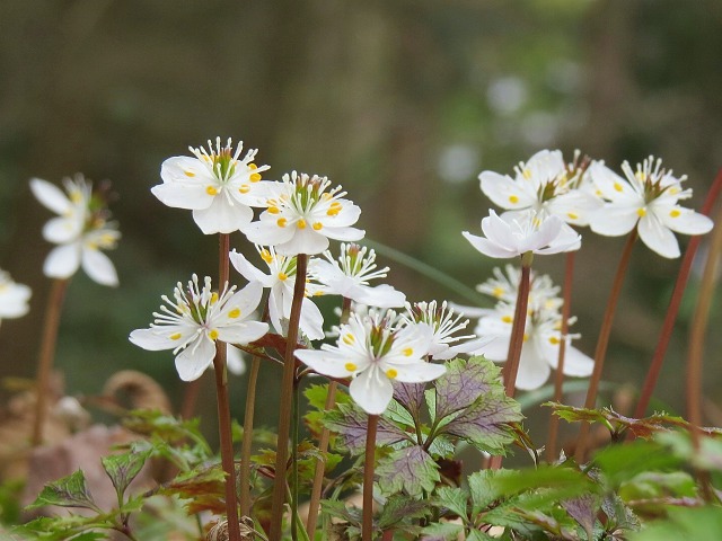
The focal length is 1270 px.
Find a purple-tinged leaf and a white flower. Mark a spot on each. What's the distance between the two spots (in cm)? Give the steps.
Purple-tinged leaf: pixel (359, 427), depth ≈ 13.7 cm
White flower: pixel (375, 358), depth ≈ 13.2 cm
Offset across the image ≈ 0.8 cm
Depth offset = 13.7 - 13.2 = 0.5 cm
Straight-line distance = √(offset across the image² + depth offset²) = √(0.8² + 0.5²) = 0.9 cm
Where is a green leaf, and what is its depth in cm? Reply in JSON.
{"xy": [486, 423], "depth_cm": 13.7}
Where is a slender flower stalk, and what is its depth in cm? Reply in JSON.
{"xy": [604, 344], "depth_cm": 17.1}
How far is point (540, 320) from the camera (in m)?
0.187
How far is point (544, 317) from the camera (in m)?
0.188
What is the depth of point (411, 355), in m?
0.132
